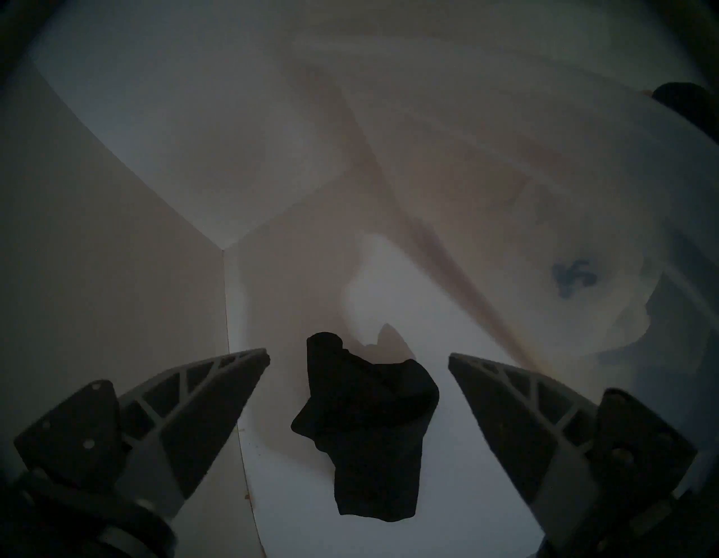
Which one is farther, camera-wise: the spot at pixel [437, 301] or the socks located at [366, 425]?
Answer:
The spot at pixel [437, 301].
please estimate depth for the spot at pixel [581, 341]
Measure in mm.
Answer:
198 mm.
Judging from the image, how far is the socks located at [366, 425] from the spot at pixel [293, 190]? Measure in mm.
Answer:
373 mm.
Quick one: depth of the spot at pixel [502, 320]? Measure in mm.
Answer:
236 mm.
